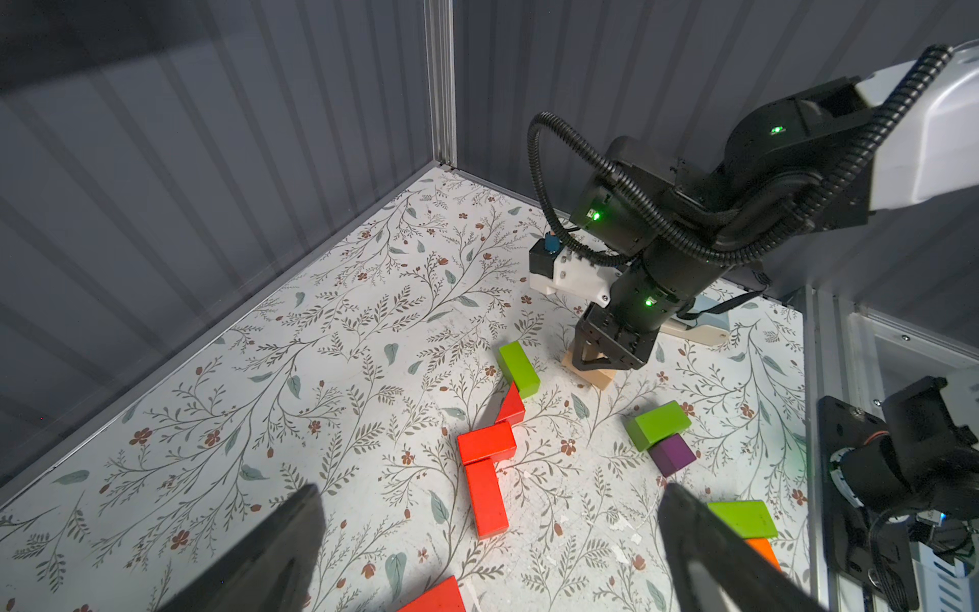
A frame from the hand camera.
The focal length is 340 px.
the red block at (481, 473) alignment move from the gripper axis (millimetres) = left 8 and down 209
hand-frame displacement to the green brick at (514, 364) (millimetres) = right 31, down 163 and forward 284
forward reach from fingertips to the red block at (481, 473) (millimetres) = 174
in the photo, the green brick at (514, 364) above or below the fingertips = above
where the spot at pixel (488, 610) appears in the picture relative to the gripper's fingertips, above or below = below
